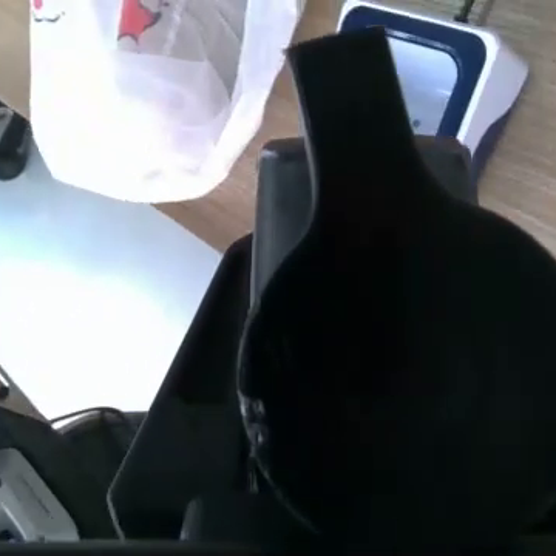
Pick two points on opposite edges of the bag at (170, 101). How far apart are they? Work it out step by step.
True span ≈ 15.4 cm
Edges: (31, 101), (266, 101)
Apparent span = 266 − 31 = 235 px
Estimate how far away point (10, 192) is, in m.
1.89
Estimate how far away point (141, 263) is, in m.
1.52
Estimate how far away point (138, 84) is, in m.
0.39
